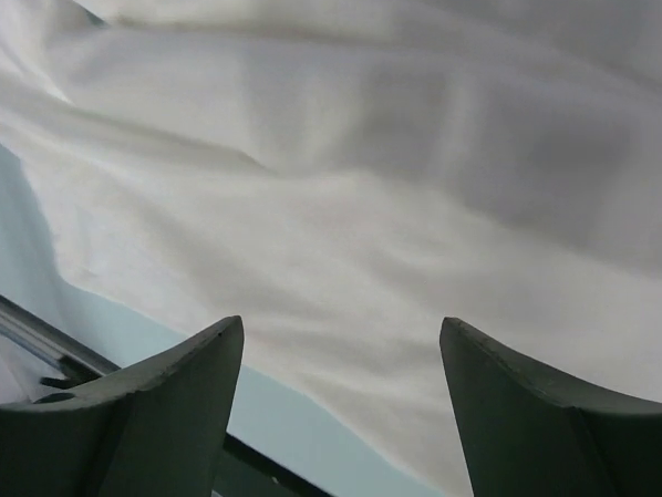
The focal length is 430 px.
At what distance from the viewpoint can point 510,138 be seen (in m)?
0.165

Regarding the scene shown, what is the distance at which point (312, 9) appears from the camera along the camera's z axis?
174mm

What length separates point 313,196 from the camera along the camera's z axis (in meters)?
0.235

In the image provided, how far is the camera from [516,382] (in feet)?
0.261

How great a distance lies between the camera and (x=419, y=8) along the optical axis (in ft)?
0.509

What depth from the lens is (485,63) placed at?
0.507 ft

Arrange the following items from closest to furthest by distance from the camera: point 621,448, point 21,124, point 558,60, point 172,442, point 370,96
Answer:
point 621,448 → point 172,442 → point 558,60 → point 370,96 → point 21,124

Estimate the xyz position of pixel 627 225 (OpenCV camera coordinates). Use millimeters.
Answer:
(114, -9, 162)

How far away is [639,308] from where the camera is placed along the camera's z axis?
0.179 meters

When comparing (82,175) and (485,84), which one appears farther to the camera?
(82,175)

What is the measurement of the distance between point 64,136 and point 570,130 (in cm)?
32.8

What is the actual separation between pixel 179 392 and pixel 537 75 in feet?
0.490

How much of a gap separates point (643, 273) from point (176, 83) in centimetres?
24.1

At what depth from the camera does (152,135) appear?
0.889ft

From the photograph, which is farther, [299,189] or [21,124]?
[21,124]

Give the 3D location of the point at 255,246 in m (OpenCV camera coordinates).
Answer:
(-0.049, -0.001, 0.284)

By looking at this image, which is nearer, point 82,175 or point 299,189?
point 299,189

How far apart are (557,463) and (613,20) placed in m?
0.133

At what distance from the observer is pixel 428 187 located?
0.642 feet

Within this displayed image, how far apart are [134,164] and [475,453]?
0.279 m

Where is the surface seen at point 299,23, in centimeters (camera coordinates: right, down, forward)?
(-1.3, -9.3, 18.0)

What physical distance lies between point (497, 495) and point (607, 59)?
0.440 ft

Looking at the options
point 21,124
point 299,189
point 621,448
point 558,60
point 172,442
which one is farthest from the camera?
point 21,124
